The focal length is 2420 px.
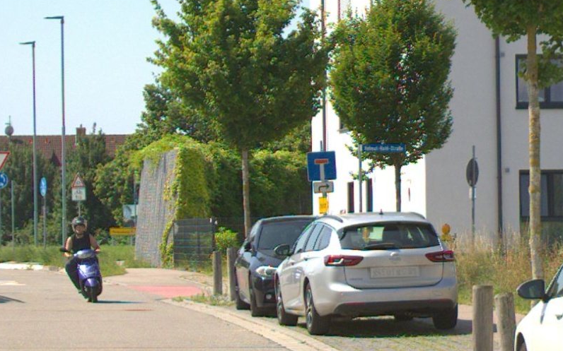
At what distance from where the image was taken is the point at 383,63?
4979 cm

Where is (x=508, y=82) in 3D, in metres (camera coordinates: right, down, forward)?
(5.60, -2.27, 59.73)

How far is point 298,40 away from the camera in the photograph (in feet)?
138

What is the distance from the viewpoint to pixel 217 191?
2950 inches

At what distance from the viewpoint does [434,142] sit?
5054 cm

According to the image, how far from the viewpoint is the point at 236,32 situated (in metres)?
41.7

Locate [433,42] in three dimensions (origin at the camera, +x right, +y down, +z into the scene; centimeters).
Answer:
(316, -273, 5027)

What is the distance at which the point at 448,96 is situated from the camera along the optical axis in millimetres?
49820

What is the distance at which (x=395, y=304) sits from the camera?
95.1 feet

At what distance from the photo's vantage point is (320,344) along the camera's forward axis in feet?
92.4

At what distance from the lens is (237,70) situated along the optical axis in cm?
4152
